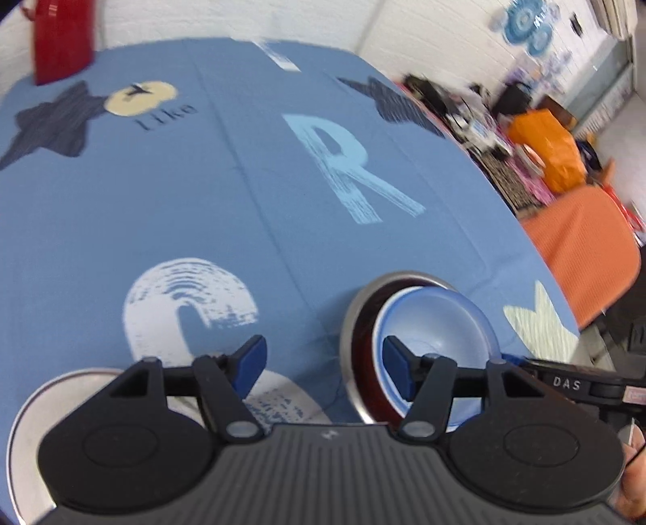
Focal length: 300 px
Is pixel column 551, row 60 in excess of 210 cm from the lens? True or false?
False.

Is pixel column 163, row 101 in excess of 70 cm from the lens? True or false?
False.

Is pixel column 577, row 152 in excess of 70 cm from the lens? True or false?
True.

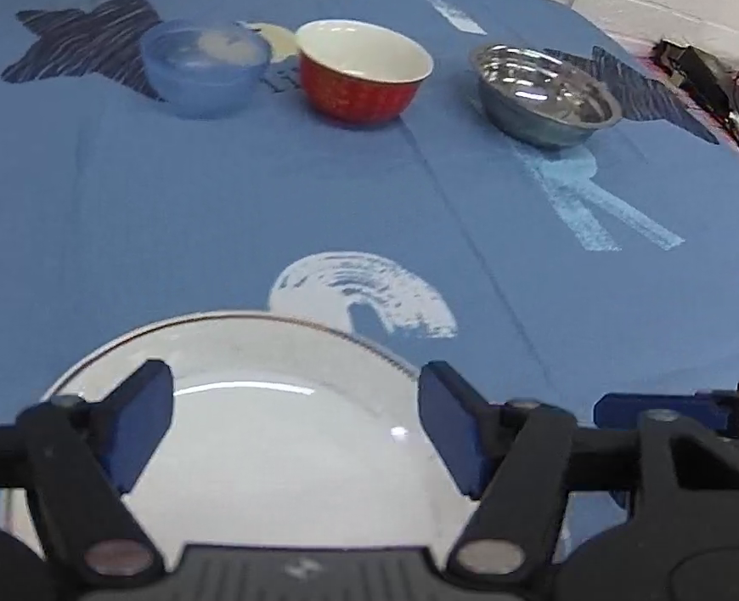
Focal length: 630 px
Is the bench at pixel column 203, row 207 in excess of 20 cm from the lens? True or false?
True.

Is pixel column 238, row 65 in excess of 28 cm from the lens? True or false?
True.

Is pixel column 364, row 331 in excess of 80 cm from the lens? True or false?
False.

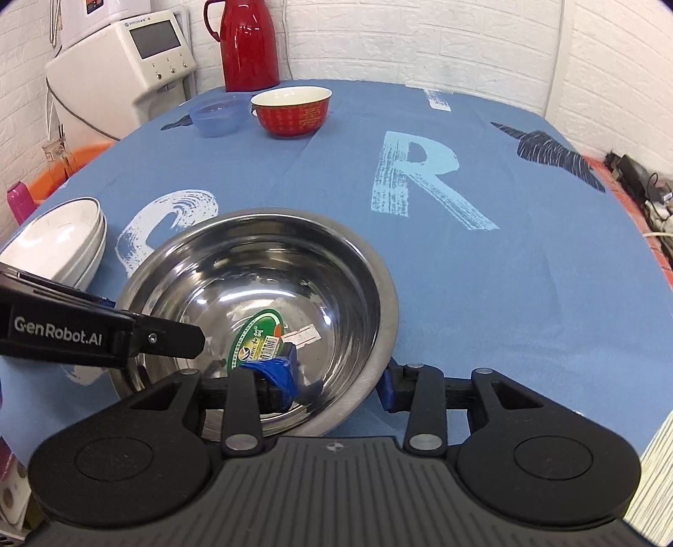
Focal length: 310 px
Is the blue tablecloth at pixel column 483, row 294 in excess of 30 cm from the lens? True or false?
False.

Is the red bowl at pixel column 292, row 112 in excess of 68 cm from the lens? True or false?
False.

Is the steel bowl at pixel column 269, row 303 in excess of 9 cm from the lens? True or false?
True.

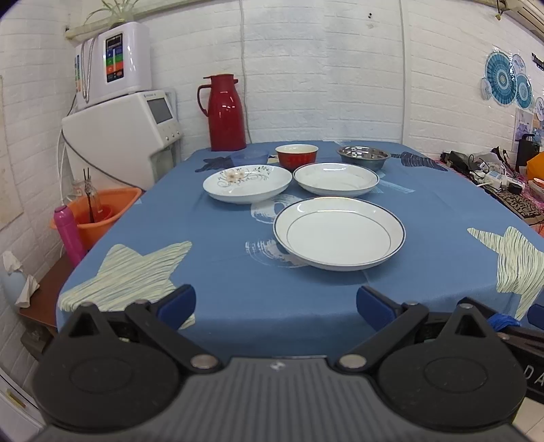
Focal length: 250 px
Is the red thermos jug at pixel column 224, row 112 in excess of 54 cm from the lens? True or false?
True.

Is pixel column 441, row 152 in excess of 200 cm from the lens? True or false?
False.

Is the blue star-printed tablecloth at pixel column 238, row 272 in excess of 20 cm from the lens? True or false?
True.

